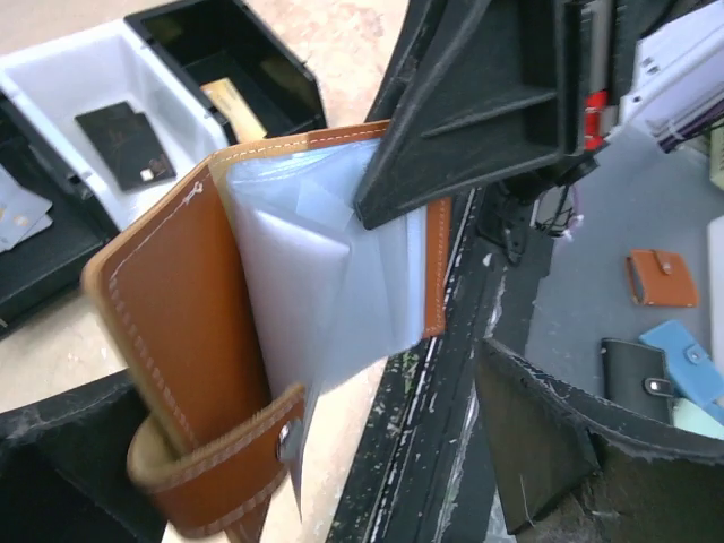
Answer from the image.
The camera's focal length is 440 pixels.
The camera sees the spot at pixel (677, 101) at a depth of 71 cm.
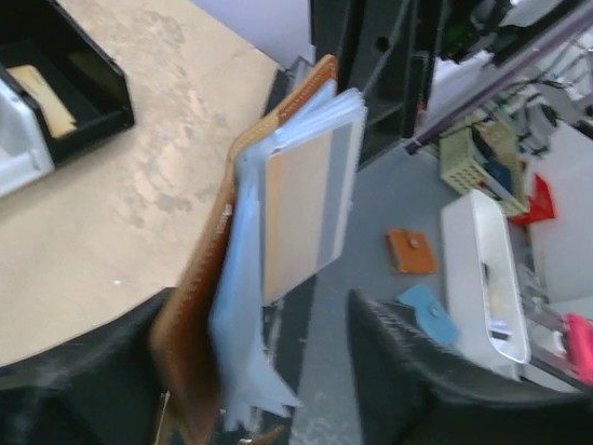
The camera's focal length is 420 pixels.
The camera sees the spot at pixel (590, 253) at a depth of 262 cm.
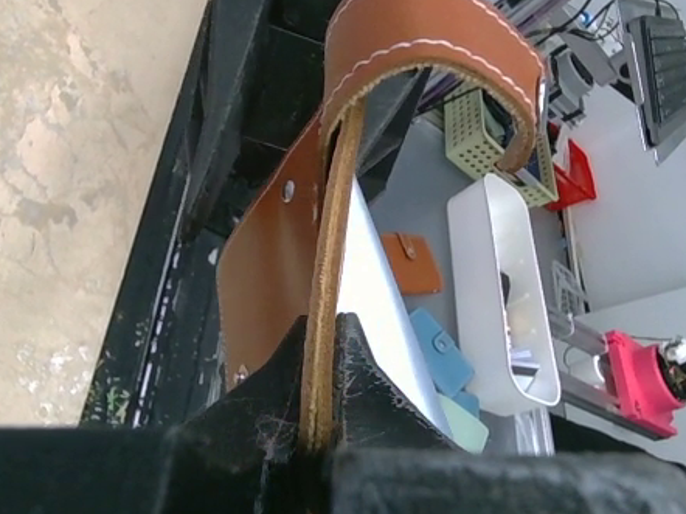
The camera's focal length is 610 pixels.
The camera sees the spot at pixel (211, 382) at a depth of 54 cm.
